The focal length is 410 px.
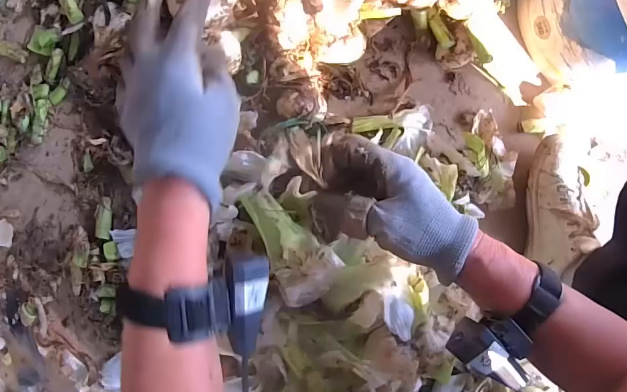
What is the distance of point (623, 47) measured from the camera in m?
0.338

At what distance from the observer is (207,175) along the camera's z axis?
0.811 ft

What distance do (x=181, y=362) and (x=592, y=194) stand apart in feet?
1.880

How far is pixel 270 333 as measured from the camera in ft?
1.257

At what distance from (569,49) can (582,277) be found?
29.3cm

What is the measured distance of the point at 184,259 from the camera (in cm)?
23.6

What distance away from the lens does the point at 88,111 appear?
40.8cm

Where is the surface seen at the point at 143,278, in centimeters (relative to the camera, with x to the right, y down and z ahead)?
(-10.5, 4.8, 23.1)

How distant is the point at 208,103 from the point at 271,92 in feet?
0.579

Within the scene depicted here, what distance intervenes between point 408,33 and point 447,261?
1.045ft

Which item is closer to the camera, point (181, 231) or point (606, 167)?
point (181, 231)

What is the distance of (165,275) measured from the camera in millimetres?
229

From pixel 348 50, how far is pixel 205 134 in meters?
0.212

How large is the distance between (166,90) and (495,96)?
0.418m

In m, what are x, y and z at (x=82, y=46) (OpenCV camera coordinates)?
(-0.264, -0.168, 0.386)

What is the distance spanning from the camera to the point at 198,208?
9.70 inches

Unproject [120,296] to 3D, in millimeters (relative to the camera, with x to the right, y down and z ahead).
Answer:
(-129, 62, 243)

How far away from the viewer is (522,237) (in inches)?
19.57

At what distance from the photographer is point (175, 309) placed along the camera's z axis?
0.748ft
